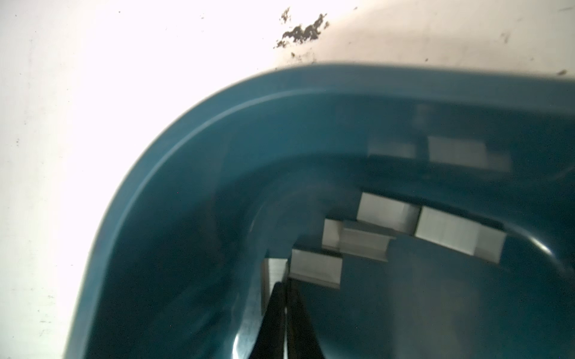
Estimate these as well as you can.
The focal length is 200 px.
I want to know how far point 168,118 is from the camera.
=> The depth is 12.3 centimetres.
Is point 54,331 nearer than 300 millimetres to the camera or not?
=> yes
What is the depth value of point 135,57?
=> 13.1 centimetres.
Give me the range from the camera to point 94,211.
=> About 12.8 centimetres from the camera.
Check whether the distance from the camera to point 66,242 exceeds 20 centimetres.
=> no
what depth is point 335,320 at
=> 9.1 centimetres or so.
